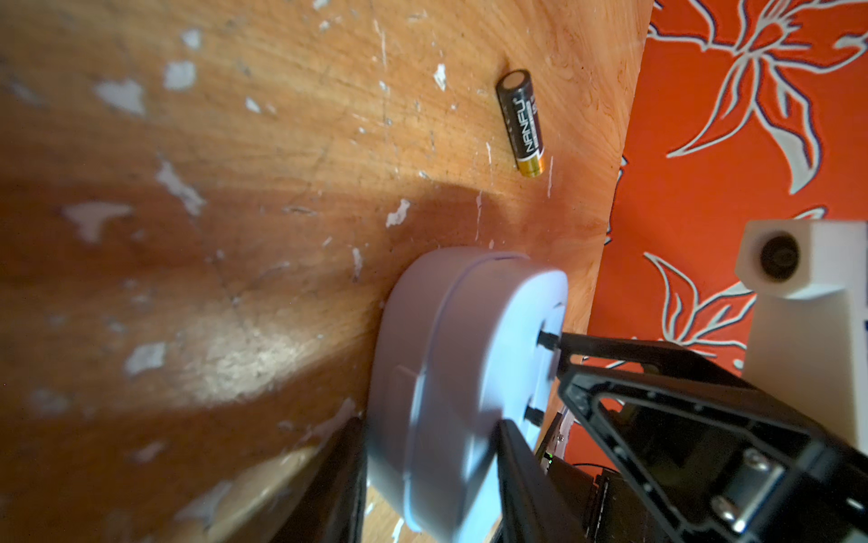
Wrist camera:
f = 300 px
[request] How far apart are the jaw tips and the black-gold battery seen at (x=516, y=98)?
Options: 12.3 centimeters | 20.2 centimeters
[reply] 12.3 centimeters
